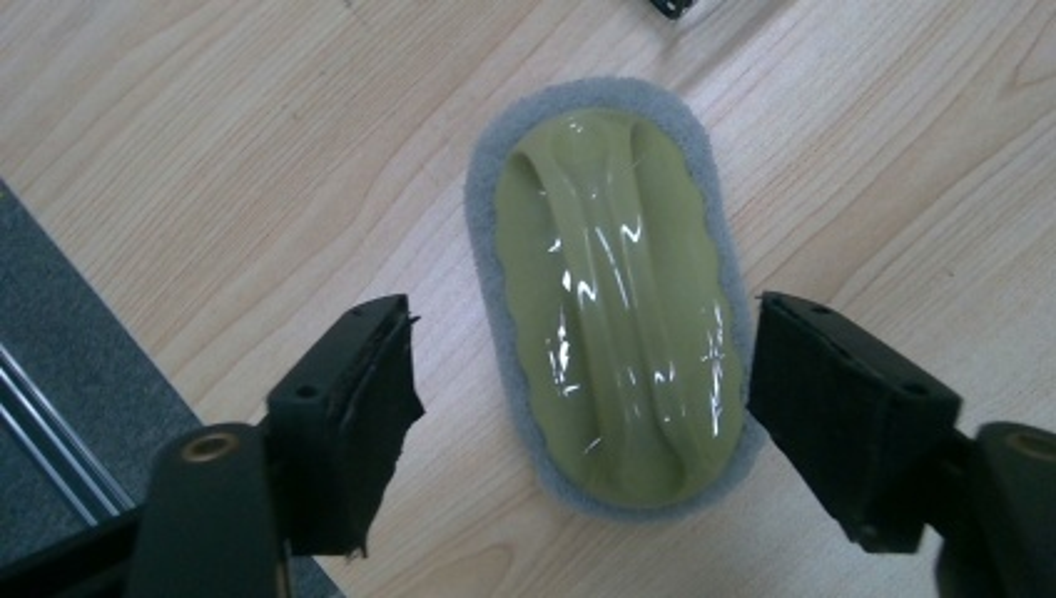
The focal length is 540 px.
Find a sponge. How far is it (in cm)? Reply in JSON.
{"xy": [603, 247], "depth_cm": 14.1}
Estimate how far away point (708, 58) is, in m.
0.183
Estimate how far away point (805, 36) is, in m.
0.179
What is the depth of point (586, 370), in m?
0.149
